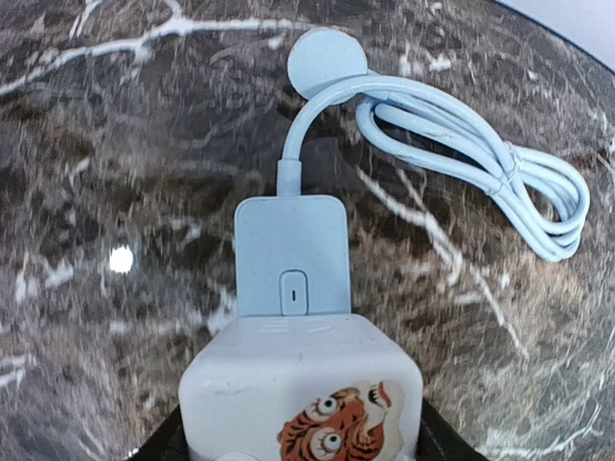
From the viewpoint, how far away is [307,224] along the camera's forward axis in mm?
124

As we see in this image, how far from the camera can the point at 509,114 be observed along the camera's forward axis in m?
0.18

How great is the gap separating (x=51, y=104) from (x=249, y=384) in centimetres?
18.3

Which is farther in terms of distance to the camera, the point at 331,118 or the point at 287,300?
the point at 331,118

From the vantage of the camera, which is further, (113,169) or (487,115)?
(487,115)

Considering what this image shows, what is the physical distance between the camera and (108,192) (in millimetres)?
143

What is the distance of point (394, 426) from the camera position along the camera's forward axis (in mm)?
64

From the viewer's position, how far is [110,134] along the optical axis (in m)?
0.14

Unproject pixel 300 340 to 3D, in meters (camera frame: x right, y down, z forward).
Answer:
(0.000, 0.027, 0.080)

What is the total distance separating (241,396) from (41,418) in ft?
0.54

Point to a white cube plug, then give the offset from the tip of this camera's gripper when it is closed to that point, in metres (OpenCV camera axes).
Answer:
(300,385), offset (-0.002, -0.022, -0.030)

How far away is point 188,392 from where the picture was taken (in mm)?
62

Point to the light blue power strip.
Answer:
(290, 254)

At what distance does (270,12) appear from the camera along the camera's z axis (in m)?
0.16

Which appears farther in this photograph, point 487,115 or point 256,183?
point 487,115

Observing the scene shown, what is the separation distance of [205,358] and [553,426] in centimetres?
27.8

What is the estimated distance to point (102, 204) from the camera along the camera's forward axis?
0.14 m

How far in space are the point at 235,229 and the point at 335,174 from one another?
0.06 meters

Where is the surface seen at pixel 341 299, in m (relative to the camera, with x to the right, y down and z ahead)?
(0.015, 0.025, 0.118)
